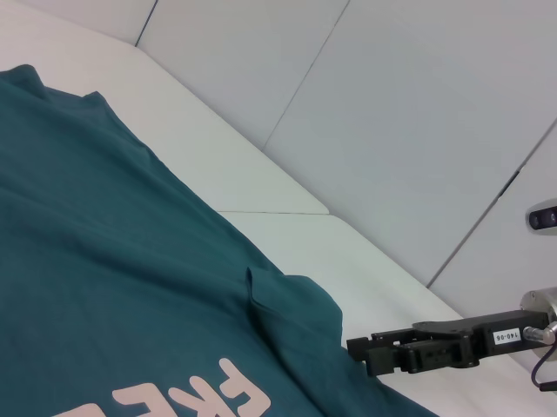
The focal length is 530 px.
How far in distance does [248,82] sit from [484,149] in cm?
44.2

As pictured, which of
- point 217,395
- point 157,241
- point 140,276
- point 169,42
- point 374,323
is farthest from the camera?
point 169,42

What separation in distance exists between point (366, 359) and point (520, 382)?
1.218 feet

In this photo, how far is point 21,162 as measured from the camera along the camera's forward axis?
17.76 inches

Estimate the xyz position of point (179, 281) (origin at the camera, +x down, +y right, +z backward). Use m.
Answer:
(0.055, -0.073, -0.418)

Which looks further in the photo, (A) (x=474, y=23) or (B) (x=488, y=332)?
(A) (x=474, y=23)

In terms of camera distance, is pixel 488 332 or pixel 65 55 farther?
pixel 65 55

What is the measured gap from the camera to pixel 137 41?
3.675ft

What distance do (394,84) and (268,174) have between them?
0.243 meters

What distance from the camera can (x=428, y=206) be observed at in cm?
80.8

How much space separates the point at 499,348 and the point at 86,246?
0.320 meters

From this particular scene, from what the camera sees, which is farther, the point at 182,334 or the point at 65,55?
the point at 65,55

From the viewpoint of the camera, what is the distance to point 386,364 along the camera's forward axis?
1.325ft

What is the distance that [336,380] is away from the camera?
1.398 ft

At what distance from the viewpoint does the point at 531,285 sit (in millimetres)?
730

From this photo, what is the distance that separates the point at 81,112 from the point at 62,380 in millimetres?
384

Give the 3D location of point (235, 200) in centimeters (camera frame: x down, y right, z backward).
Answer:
(-1.5, -4.8, -67.5)

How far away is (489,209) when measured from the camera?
0.759m

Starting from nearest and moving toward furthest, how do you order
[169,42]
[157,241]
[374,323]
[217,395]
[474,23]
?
[217,395] → [157,241] → [374,323] → [474,23] → [169,42]

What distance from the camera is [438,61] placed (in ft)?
2.616

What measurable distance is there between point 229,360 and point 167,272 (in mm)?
87

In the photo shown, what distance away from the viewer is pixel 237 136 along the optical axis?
955 mm

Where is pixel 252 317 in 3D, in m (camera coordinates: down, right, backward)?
(0.088, -0.016, -0.440)
